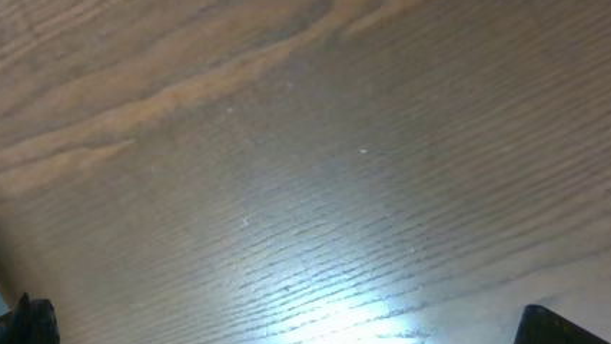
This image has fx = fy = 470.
- Need depth of point column 43, row 220 from the camera. I need it in centimetres.
= 29.7
- What depth does the camera see point column 238, row 156 at (centimetres)?
= 27.4
- depth from camera for point column 242, row 59
I need it in centimetres.
= 26.4
- What distance separates point column 584, row 306 from point column 242, row 59 (centimetres)?
= 23.8
- Next, the distance between point column 238, row 156 and point column 367, row 209. I need it in centimetres.
= 8.2
- How far back from the lens is point column 233, row 172 (centimetres)?
= 27.6
